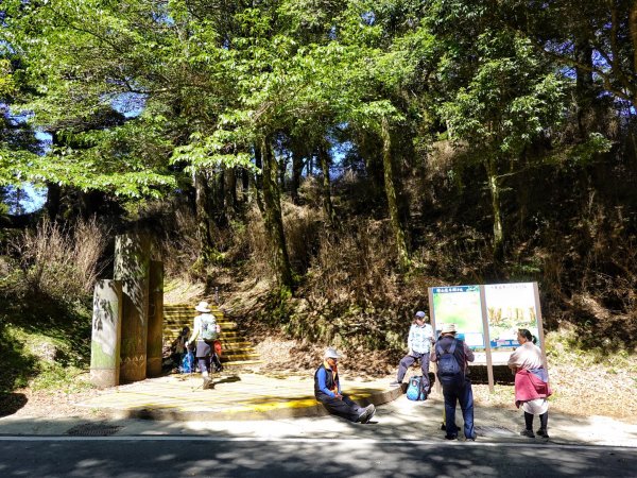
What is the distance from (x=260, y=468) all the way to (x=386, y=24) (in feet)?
48.0

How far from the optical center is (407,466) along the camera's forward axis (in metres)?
4.54

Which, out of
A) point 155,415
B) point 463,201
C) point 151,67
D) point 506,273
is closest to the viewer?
point 155,415

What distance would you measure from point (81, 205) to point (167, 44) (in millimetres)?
16019

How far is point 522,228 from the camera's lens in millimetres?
14164

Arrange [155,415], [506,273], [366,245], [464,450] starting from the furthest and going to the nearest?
[366,245], [506,273], [155,415], [464,450]

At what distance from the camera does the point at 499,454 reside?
5.09m

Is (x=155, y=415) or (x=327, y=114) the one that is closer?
(x=155, y=415)

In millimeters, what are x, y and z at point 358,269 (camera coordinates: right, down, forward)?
(1318, 1001, 13750)

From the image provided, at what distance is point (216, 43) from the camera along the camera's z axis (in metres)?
12.6

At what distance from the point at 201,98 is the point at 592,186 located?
1337cm

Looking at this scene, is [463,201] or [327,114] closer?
[327,114]

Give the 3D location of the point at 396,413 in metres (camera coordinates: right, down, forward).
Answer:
(1.36, 3.03, 7.22)

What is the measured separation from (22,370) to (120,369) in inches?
73.5

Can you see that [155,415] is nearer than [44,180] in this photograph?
Yes

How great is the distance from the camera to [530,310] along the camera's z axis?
27.3 ft

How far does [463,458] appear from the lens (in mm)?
4895

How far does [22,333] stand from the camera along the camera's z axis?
31.2 ft

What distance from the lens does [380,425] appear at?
6.46 m

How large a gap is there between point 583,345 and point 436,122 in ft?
42.0

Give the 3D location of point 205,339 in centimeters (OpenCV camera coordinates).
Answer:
(-237, 210, 870)

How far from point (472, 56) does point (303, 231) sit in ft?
29.9

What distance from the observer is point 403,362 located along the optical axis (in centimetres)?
855
